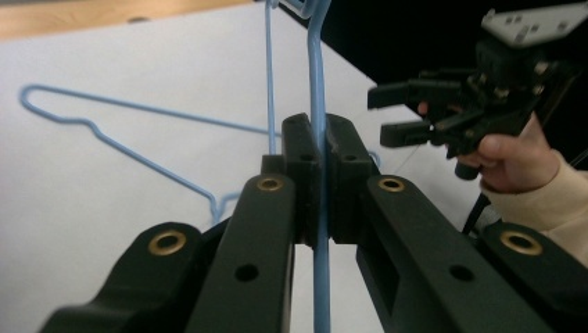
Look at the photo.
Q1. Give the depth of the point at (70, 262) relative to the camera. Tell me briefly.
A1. Estimated at 21.8 cm.

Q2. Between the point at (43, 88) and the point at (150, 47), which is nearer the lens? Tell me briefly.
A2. The point at (43, 88) is the nearer one.

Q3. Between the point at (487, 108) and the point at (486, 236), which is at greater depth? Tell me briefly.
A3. The point at (487, 108), it's more distant.

